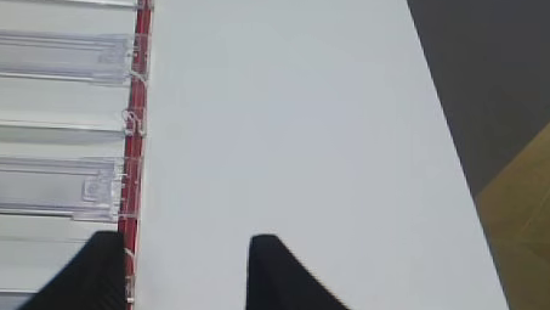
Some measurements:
Query: side-to-side offset of the red strip at pixel (136, 173) from fingertips
I need it in centimeters. Round it. Answer in a sentence.
Result: To line the gripper up with the red strip at pixel (136, 173), it needs to move 3 centimeters left.
Query: Please tell me the depth of the red strip at pixel (136, 173) as seen from the camera. I need it in centimeters. Round it. Answer in a sentence.
Result: Measured from the camera, the red strip at pixel (136, 173) is 34 centimeters away.
